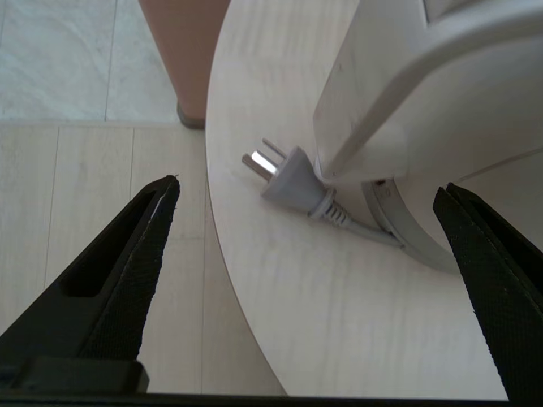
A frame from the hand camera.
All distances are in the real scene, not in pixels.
The straight-line distance between point column 353, row 77 and point column 240, row 347 is 95.7 cm.
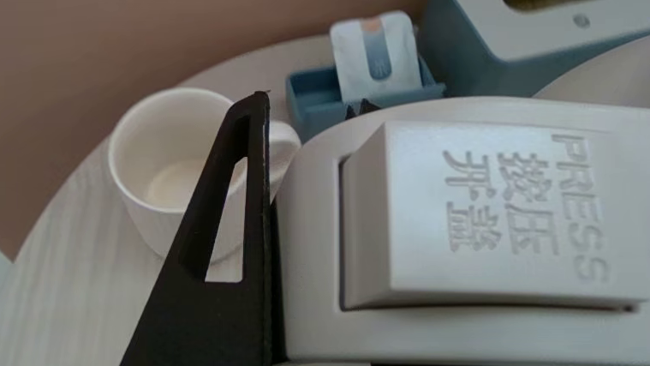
The straight-line distance between point column 80, row 182 and point column 11, row 242 is 43.5 cm.
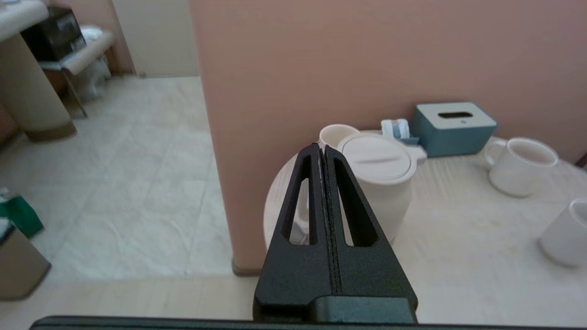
The straight-line distance between point column 234, row 224 and point column 411, row 271 is 72.6 cm.
